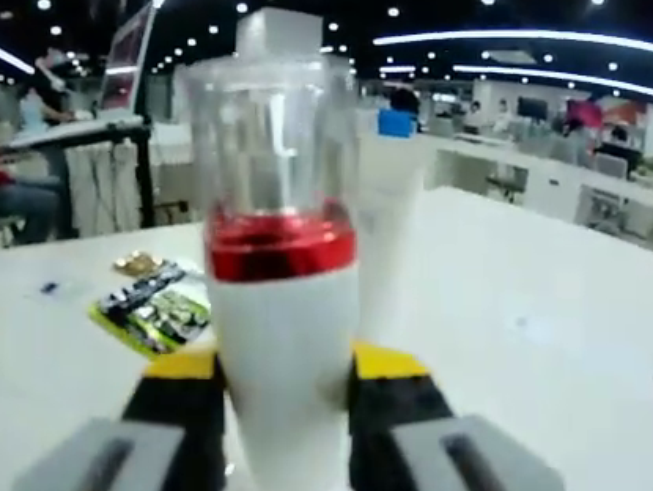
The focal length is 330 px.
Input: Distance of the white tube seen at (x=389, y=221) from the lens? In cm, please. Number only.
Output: 16.9
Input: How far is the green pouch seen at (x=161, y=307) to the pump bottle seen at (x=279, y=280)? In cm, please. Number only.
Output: 28.4
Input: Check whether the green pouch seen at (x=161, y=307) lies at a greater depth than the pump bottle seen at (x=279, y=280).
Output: Yes.
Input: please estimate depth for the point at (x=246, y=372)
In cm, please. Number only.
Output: 8.9
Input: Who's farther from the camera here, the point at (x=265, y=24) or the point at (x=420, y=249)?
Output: point at (x=265, y=24)
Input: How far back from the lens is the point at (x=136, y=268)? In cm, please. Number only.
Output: 37.5
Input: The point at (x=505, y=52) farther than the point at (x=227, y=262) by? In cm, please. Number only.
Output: 412.5
